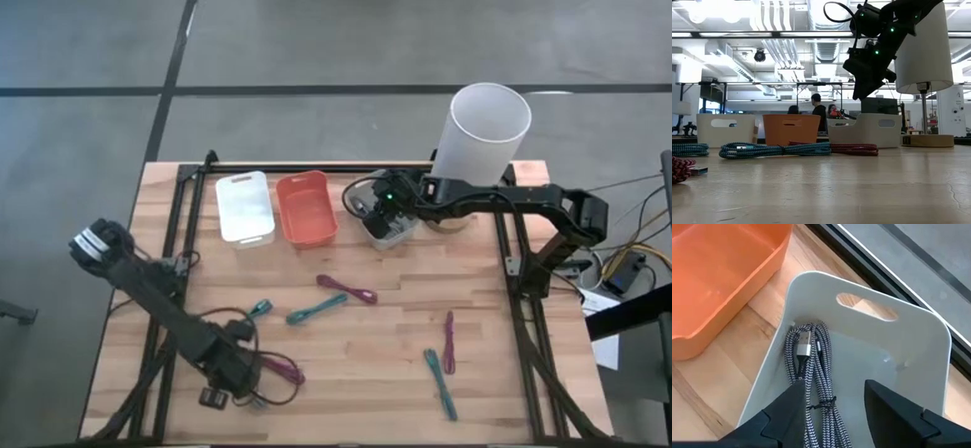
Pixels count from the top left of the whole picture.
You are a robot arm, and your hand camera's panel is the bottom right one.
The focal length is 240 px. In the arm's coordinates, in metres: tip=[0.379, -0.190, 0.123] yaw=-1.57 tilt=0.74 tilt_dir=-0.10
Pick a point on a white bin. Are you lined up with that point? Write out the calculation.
White bin: at (906, 361)
Where the gripper would land if lowered straight down: (818, 419)
Error right in the picture ≈ 0.089 m
Error up in the picture ≈ 0.057 m
Picture right, in the arm's axes = (cos(yaw), sin(yaw)) = (cos(-1.57), sin(-1.57)) = (0.001, -1.000)
Picture up, in the arm's axes = (-sin(yaw), cos(yaw)) = (1.000, 0.001)
Move = error right · picture right + error up · picture up = 0.089 · (0.001, -1.000) + 0.057 · (1.000, 0.001) = (0.057, -0.089) m
Goal = tip + move = (0.379, -0.190) + (0.057, -0.089) = (0.436, -0.279) m
Length of the move = √(0.057² + (-0.089)²) = 0.106 m
Lined up (within 0.02 m)? 0.106 ≥ 0.02, so no
